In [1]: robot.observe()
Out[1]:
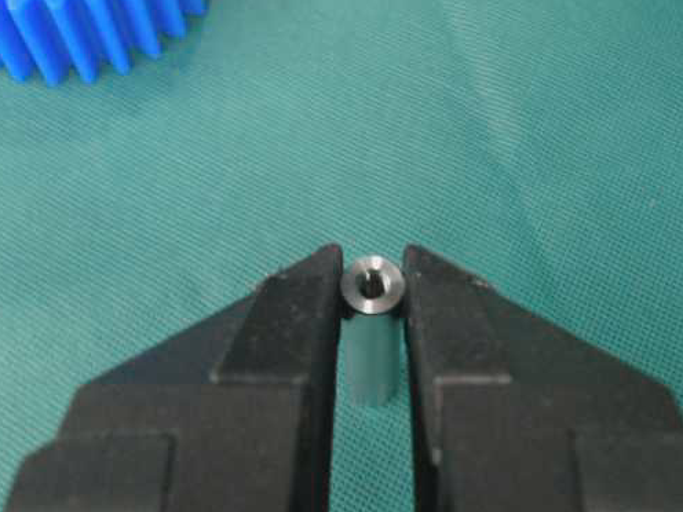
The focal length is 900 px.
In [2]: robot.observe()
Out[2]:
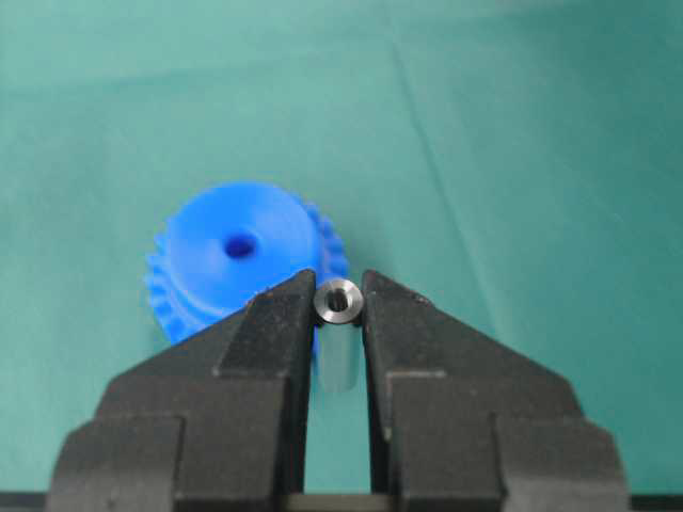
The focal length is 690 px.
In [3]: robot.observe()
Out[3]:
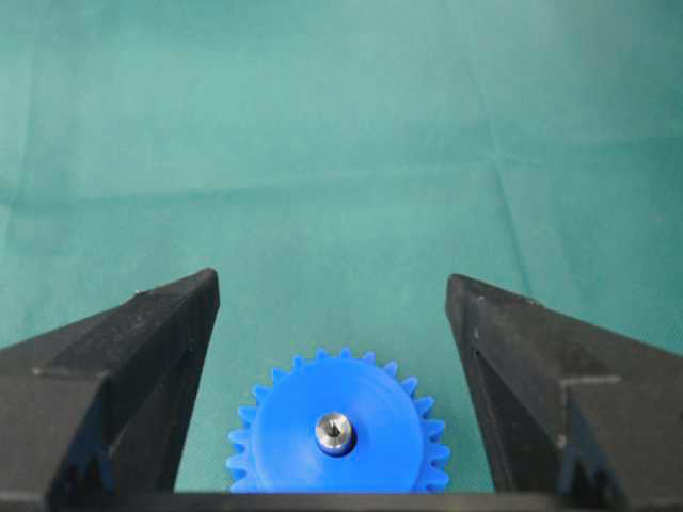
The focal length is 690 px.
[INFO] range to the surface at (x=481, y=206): 335 mm
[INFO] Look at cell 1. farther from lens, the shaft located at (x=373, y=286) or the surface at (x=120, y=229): the surface at (x=120, y=229)
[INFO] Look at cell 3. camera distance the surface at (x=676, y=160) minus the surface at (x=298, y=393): 103 mm
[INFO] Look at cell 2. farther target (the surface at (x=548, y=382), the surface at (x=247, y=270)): the surface at (x=247, y=270)
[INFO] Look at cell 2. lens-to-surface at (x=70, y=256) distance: 311 mm
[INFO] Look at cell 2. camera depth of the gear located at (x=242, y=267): 258 mm
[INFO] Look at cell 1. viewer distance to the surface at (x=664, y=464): 83 mm
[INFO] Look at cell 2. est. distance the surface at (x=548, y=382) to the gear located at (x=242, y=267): 176 mm
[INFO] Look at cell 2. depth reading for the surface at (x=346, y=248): 313 mm
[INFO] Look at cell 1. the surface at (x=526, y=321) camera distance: 119 mm
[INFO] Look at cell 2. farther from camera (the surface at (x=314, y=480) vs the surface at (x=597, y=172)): the surface at (x=597, y=172)
